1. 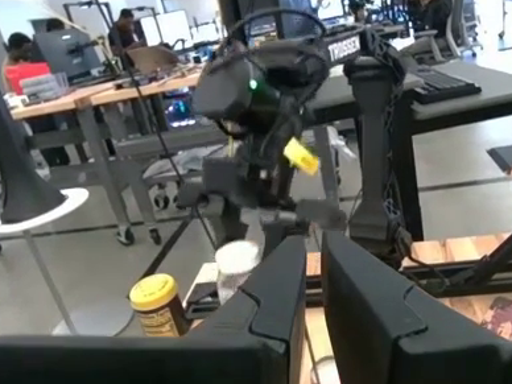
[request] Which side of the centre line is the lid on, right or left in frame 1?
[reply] left
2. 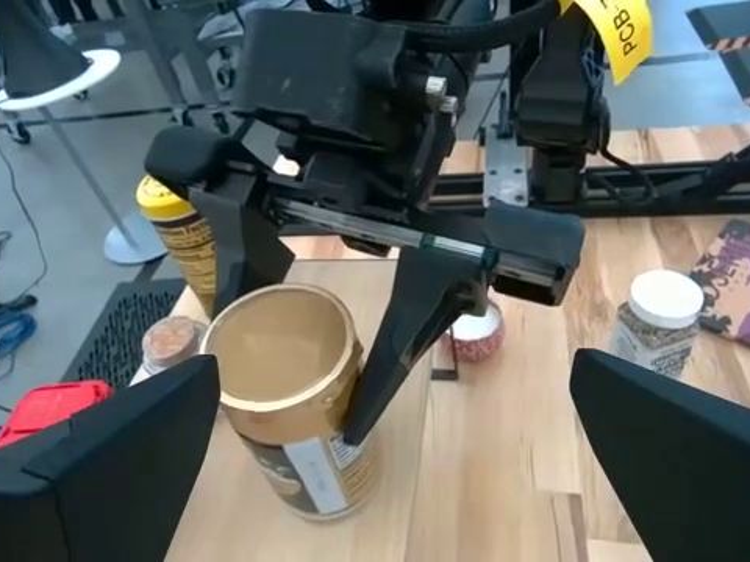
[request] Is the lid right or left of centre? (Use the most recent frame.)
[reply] right
